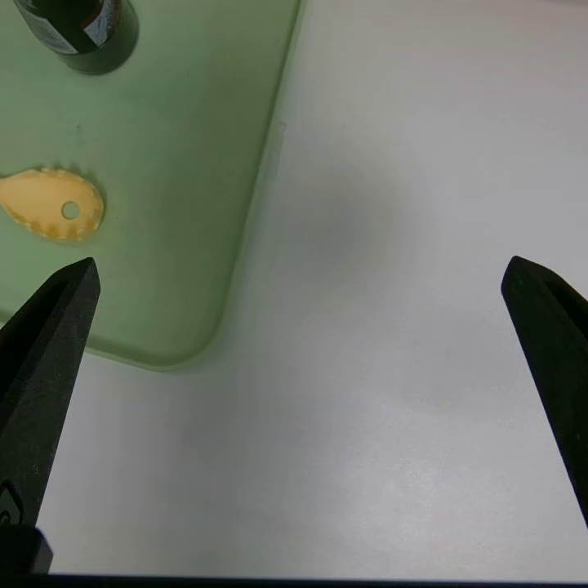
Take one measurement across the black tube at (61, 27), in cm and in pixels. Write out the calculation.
Physical size ≈ 4.0 cm
Edge pixels: (30, 27), (116, 27)
Apparent size = 116 - 30 = 86 px
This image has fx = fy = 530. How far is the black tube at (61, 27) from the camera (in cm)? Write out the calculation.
Distance = focal length · physical size / apparent size = 530 · 4.0 / 86 = 24.7 cm
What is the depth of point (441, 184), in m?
0.269
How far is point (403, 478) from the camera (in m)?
0.267
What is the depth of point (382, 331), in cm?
27.0
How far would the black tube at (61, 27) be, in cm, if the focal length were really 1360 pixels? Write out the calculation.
Distance = focal length · physical size / apparent size = 1360 · 4.0 / 86 = 63.3 cm
